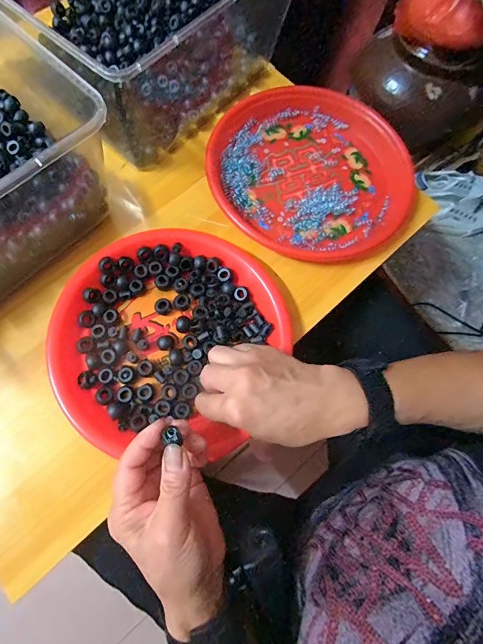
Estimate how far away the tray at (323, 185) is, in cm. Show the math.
Edge pixels: (206, 173), (414, 173)
Actual span ≈ 24.8 cm
Span in pixels = 414 - 206 = 208 px
Focal length ≈ 350 px
Distance from the camera = focal length × actual span / span in pixels = 350 × 24.8 / 208 = 41.7 cm
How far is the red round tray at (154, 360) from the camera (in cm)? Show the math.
Edge pixels: (46, 345), (293, 345)
Actual span ≈ 24.7 cm
Span in pixels = 293 - 46 = 247 px
Distance from the camera = focal length × actual span / span in pixels = 350 × 24.7 / 247 = 35.0 cm
